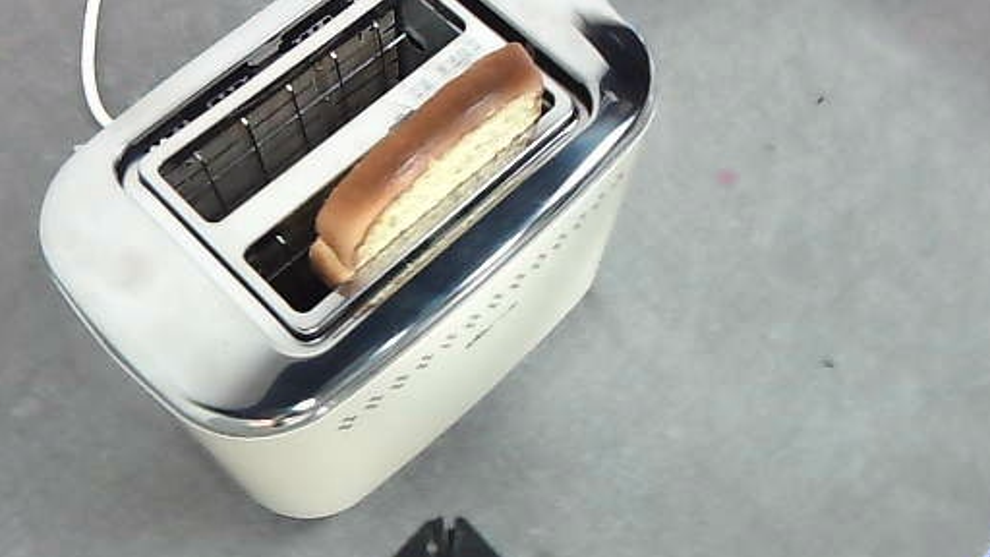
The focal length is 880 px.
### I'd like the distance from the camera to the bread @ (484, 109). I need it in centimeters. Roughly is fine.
32

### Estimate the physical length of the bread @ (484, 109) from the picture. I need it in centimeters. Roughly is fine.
11

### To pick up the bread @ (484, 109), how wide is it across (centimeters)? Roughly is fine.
3

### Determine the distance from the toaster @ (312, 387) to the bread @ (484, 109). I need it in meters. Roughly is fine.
0.12

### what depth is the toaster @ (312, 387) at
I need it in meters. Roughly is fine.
0.32

